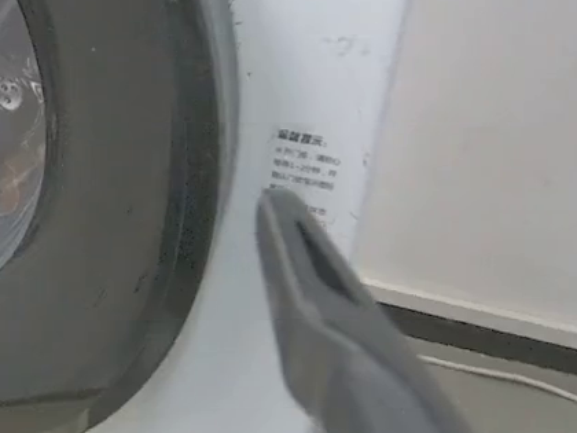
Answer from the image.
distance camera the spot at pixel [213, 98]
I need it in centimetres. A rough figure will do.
Approximately 27 cm.
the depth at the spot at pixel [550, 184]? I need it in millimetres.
That's 874 mm.
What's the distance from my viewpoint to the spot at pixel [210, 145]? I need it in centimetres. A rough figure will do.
The depth is 27 cm.
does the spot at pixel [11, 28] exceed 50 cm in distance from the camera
No.
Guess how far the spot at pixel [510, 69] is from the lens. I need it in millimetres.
Somewhere near 824 mm.
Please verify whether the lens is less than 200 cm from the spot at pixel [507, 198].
Yes.
